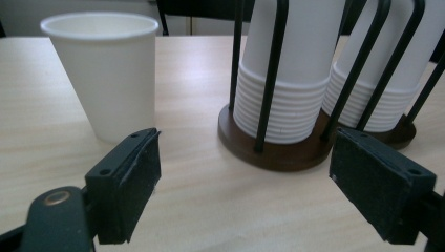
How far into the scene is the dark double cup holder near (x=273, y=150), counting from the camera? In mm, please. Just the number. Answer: 187
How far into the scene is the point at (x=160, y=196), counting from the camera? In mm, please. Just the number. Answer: 155
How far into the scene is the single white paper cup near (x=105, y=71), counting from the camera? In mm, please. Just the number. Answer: 151
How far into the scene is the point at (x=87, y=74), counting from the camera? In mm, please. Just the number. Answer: 151
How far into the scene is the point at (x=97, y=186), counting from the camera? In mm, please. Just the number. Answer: 62
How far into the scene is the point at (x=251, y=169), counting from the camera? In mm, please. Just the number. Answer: 182
